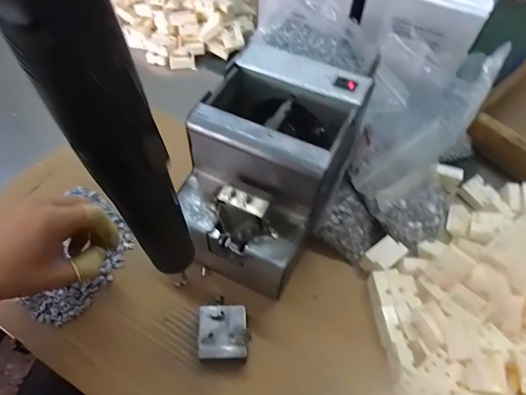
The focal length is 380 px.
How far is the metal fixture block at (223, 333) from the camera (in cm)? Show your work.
Endpoints: (223, 305), (223, 360)
Actual size: about 5.3 cm
Size in the image = 360 - 305 = 55 px
Depth = focal length * actual size / size in the image = 380 * 5.3 / 55 = 36.6 cm
